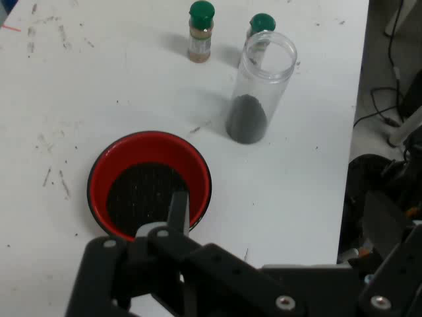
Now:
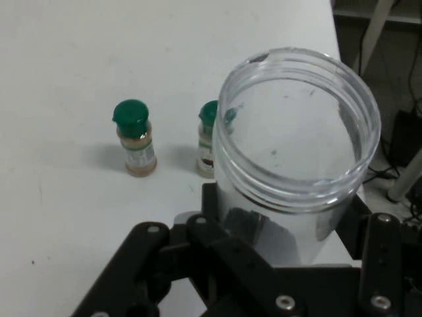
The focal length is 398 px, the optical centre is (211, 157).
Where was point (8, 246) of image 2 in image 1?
[101, 89]
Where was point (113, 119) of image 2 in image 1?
[189, 12]
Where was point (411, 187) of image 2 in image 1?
[409, 135]
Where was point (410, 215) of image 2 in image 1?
[402, 160]
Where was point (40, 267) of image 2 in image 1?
[122, 106]
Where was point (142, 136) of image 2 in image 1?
[205, 30]
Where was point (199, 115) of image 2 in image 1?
[250, 22]
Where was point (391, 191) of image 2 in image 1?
[392, 136]
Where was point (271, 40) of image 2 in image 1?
out of view
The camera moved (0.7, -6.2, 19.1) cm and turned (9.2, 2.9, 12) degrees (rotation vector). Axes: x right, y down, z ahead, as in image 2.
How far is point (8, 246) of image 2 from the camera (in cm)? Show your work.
Match in image 1: (101, 89)
Lens distortion: small
With the camera's turn undone = (101, 89) rotated by (-9.2, -2.9, -12) degrees = (75, 179)
Shift in x = 75 - 8 = 67 px
Pixels from centre = 75 - 211 = -136 px
Depth = (focal length * move right - pixels from centre * move ahead) / shift = (398 * 0.7 - (-136) * 19.1) / 67 = (278.6 - (-2597.6)) / 67 = 2876.2 / 67 = 42.9 cm
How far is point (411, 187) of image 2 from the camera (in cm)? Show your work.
Match in image 1: (409, 135)
Lens distortion: small
With the camera's turn undone = (409, 135) rotated by (-9.2, -2.9, -12) degrees = (382, 161)
Shift in x = 382 - 411 = -29 px
Pixels from centre = 382 - 211 = 171 px
Depth = (focal length * move right - pixels from centre * move ahead) / shift = (398 * 0.7 - 171 * 19.1) / (-29) = (278.6 - 3266.1) / (-29) = -2987.5 / (-29) = 103.0 cm
